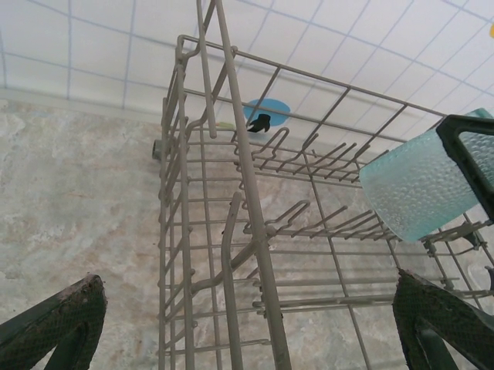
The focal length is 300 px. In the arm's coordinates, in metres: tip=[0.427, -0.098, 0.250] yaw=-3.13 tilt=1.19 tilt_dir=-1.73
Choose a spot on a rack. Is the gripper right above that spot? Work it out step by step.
Rack: at (211, 162)
Where the gripper would land: (185, 343)
Offset right in the picture ≈ 0.040 m
Offset up in the picture ≈ 0.274 m
Picture right, in the arm's axes = (cos(yaw), sin(yaw)) = (cos(-3.13), sin(-3.13)) = (-1.000, -0.012)
Picture up, in the arm's axes = (-sin(yaw), cos(yaw)) = (0.012, -1.000)
Move = offset right * picture right + offset up * picture up = 0.040 * (-1.000, -0.012) + 0.274 * (0.012, -1.000) = (-0.037, -0.274) m
Goal = tip + move = (0.427, -0.098) + (-0.037, -0.274) = (0.390, -0.372) m
Length of the move = sqrt((-0.037)^2 + (-0.274)^2) = 0.276 m
Lined up (within 0.02 m)? 0.276 >= 0.02, so no
